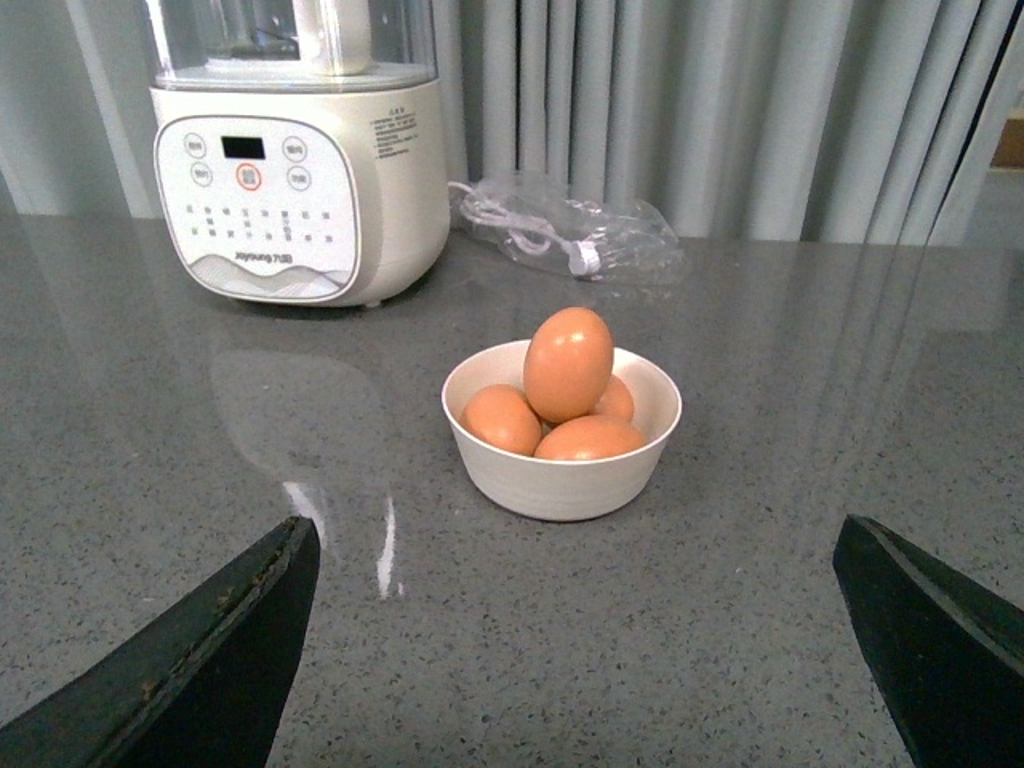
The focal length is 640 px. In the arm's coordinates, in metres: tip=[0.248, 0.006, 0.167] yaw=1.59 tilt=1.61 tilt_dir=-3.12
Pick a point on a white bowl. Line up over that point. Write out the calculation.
White bowl: pixel (559, 464)
Where the gripper would land: below the image
Offset right in the image ≈ 0.009 m
Offset up in the image ≈ 0.148 m
Image right, in the arm's axes = (cos(yaw), sin(yaw)) = (cos(1.59), sin(1.59)) = (-0.019, 1.000)
Image up, in the arm's axes = (-sin(yaw), cos(yaw)) = (-1.000, -0.019)
Move = offset right × image right + offset up × image up = 0.009 × (-0.019, 1.000) + 0.148 × (-1.000, -0.019) = (-0.148, 0.006) m
Target = tip + move = (0.248, 0.006) + (-0.148, 0.006) = (0.100, 0.012) m
Distance to move = √((-0.148)² + 0.006²) = 0.148 m
Lined up before the move (within 0.02 m)? 0.148 ≥ 0.02, so no
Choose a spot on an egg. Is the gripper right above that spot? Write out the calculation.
Egg: pixel (568, 362)
Where the gripper would land: below the image
Offset right in the image ≈ 0.016 m
Offset up in the image ≈ 0.195 m
Image right, in the arm's axes = (cos(yaw), sin(yaw)) = (cos(1.59), sin(1.59)) = (-0.019, 1.000)
Image up, in the arm's axes = (-sin(yaw), cos(yaw)) = (-1.000, -0.019)
Move = offset right × image right + offset up × image up = 0.016 × (-0.019, 1.000) + 0.195 × (-1.000, -0.019) = (-0.195, 0.012) m
Target = tip + move = (0.248, 0.006) + (-0.195, 0.012) = (0.053, 0.018) m
Distance to move = √((-0.195)² + 0.012²) = 0.195 m
Lined up (within 0.02 m)? 0.195 ≥ 0.02, so no
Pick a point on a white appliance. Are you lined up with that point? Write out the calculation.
White appliance: pixel (296, 175)
Where the gripper would land: below the image
Offset right in the image ≈ -0.159 m
Offset up in the image ≈ 0.373 m
Image right, in the arm's axes = (cos(yaw), sin(yaw)) = (cos(1.59), sin(1.59)) = (-0.019, 1.000)
Image up, in the arm's axes = (-sin(yaw), cos(yaw)) = (-1.000, -0.019)
Move = offset right × image right + offset up × image up = -0.159 × (-0.019, 1.000) + 0.373 × (-1.000, -0.019) = (-0.370, -0.166) m
Target = tip + move = (0.248, 0.006) + (-0.370, -0.166) = (-0.122, -0.160) m
Distance to move = √((-0.370)² + (-0.166)²) = 0.406 m
Lined up (within 0.02 m)? 0.406 ≥ 0.02, so no
